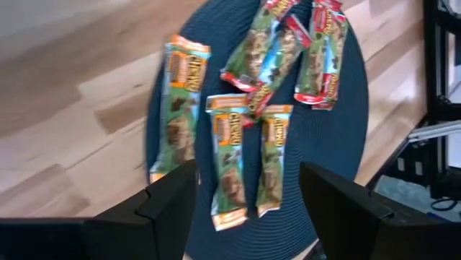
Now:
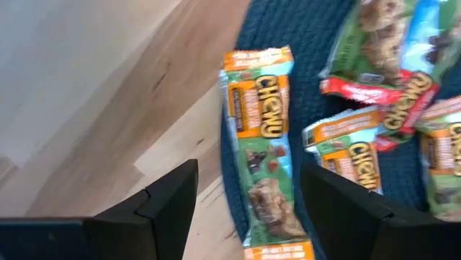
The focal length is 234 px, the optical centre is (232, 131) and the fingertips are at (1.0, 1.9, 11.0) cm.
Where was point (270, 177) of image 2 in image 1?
[184, 116]
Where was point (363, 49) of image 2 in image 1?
[244, 61]
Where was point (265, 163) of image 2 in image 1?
[183, 106]
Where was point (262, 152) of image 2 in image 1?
[183, 98]
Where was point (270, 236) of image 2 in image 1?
[173, 161]
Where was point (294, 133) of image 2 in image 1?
[202, 95]
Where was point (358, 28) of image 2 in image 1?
[244, 50]
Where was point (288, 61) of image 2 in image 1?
[208, 52]
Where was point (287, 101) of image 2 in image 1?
[203, 73]
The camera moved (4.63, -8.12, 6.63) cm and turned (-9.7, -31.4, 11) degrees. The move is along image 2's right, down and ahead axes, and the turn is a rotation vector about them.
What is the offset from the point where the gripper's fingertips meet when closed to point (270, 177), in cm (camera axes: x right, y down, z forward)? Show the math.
In image 1: (184, 116)
Lens distortion: small
Corrected for the turn = (184, 116) rotated by (9.7, 31.4, -11) degrees = (310, 70)
Parallax in y = 70 - 177 = -107 px
Pixels from centre = 70 - 131 = -61 px
Depth = (focal length × move down - pixels from centre × move ahead) / parallax = (234 × (-8.12) - (-61) × 6.63) / (-107) = (-1900.08 - (-404.43)) / (-107) = -1495.65 / (-107) = 14.0 cm
Right of the camera = (x - centre x) × depth / focal length = (270 - 232) × 14.0 / 234 = 2.3 cm
Down from the camera = (y - centre y) × depth / focal length = (177 - 131) × 14.0 / 234 = 2.8 cm
Offset = (right, down, depth) - fingertips = (2.3, 2.8, 14.0) - (1.0, 1.9, 11.0) = (1.3, 0.9, 3.0) cm
Between the fingers? no
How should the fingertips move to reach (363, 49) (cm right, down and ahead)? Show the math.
In image 1: (244, 61)
Lens distortion: small
Corrected for the turn = (244, 61) rotated by (9.7, 31.4, -11) degrees = (374, -21)
Parallax in y = -21 - 49 = -70 px
Pixels from centre = -21 - 131 = -152 px
Depth = (focal length × move down - pixels from centre × move ahead) / parallax = (234 × (-8.12) - (-152) × 6.63) / (-70) = (-1900.08 - (-1007.76)) / (-70) = -892.32 / (-70) = 12.7 cm
Right of the camera = (x - centre x) × depth / focal length = (363 - 232) × 12.7 / 234 = 7.1 cm
Down from the camera = (y - centre y) × depth / focal length = (49 - 131) × 12.7 / 234 = -4.5 cm
Offset = (right, down, depth) - fingertips = (7.1, -4.5, 12.7) - (1.0, 1.9, 11.0) = (6.1, -6.4, 1.7) cm
Between the fingers? no
